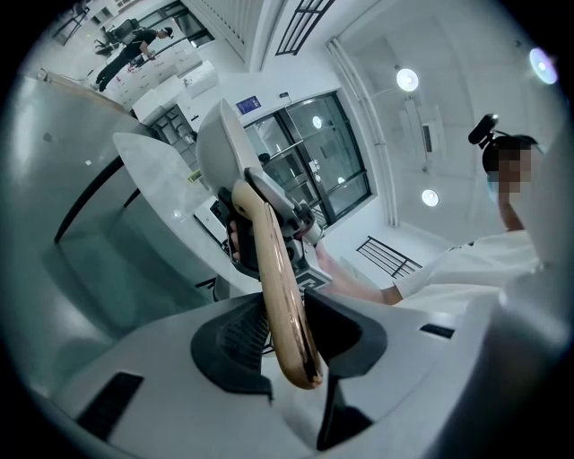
The camera sees point <183, 142> at a depth of 6 ft.
The camera sees point <375, 120> at a depth of 8 ft.
The camera sees point <214, 209> at a depth of 2 ft.
The camera sees point <221, 296> at a depth of 3 ft.
The camera sees point <300, 121> at a depth of 9 ft.
The camera sees point <332, 120> at a depth of 10 ft.
